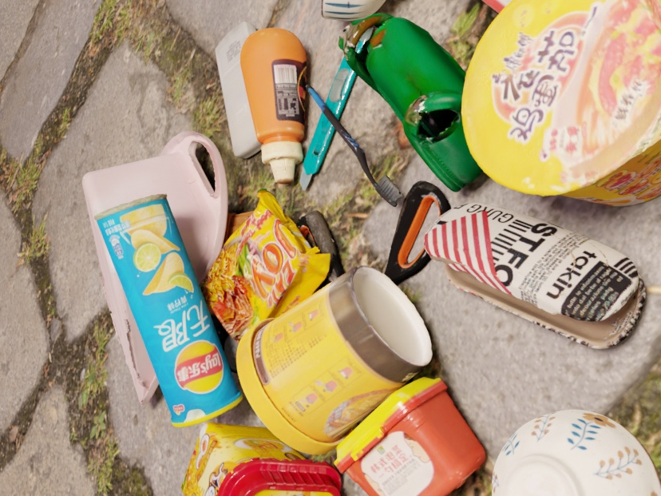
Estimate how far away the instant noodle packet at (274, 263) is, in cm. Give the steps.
Edges: (213, 314), (299, 228)
Real size across the line of sight: about 11.4 cm
Apparent size = sqrt((299 - 213)^2 + (314 - 228)^2) = 122 px
Focal length: about 730 px
Distance = focal length * real size / apparent size = 730 * 11.4 / 122 = 68.2 cm
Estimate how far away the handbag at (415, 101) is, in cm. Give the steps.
Edges: (357, 20), (479, 176)
Real size across the line of sight: about 15.2 cm
Apparent size = sqrt((479 - 357)^2 + (176 - 20)^2) = 198 px
Distance = focal length * real size / apparent size = 730 * 15.2 / 198 = 56.0 cm
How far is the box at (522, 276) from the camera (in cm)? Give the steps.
Edges: (433, 223), (640, 314)
Real size across the line of sight: about 16.2 cm
Apparent size = sqrt((640 - 433)^2 + (314 - 223)^2) = 226 px
Distance = focal length * real size / apparent size = 730 * 16.2 / 226 = 52.3 cm
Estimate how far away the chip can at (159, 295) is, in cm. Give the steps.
Edges: (128, 203), (210, 418)
Real size across the line of sight: about 21.8 cm
Apparent size = sqrt((210 - 128)^2 + (418 - 203)^2) = 230 px
Distance = focal length * real size / apparent size = 730 * 21.8 / 230 = 69.2 cm
